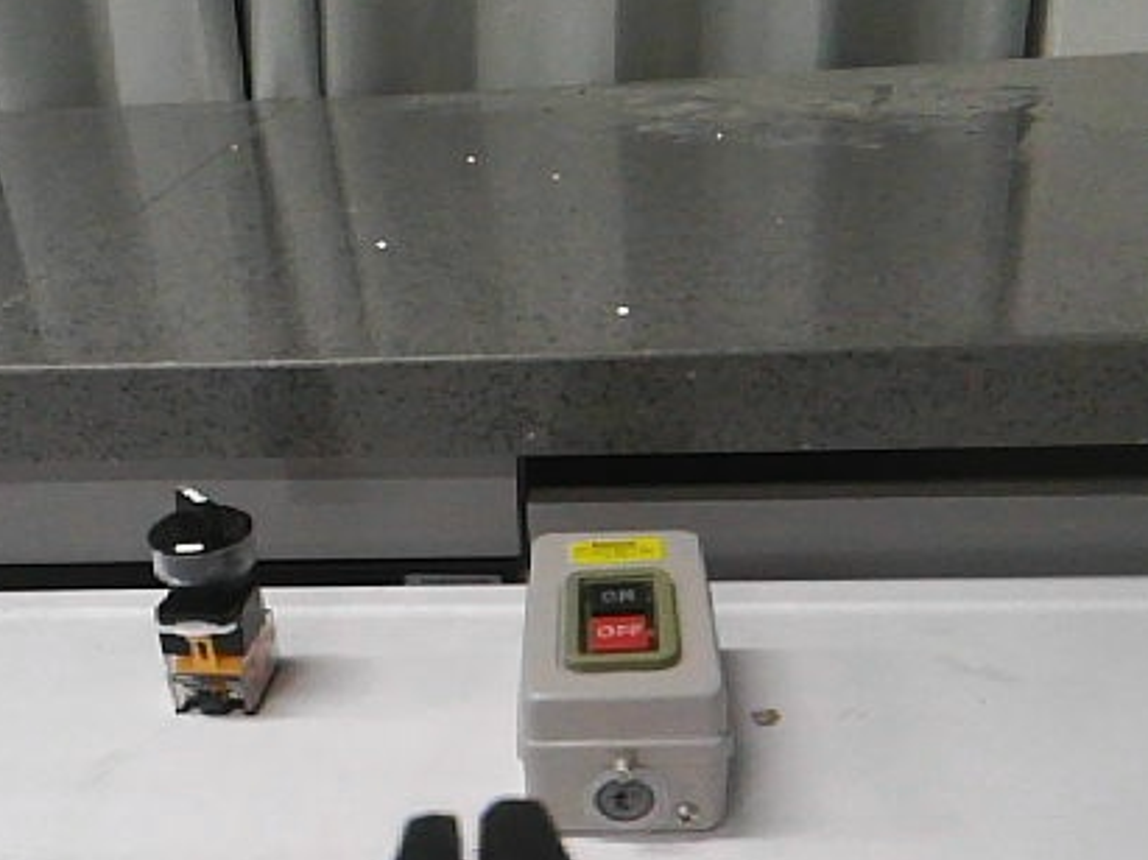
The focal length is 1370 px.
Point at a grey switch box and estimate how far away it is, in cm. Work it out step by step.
Pixel: (627, 674)
Edges: (520, 684), (727, 684)
Size in the image = 727 − 520 = 207 px
True size ≈ 5.7 cm
Distance from the camera = focal length × true size ÷ size in the image = 1370 × 5.7 ÷ 207 = 37.7 cm
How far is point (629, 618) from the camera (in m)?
0.41
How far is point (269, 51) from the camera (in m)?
1.08
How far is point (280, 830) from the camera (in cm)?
41.3
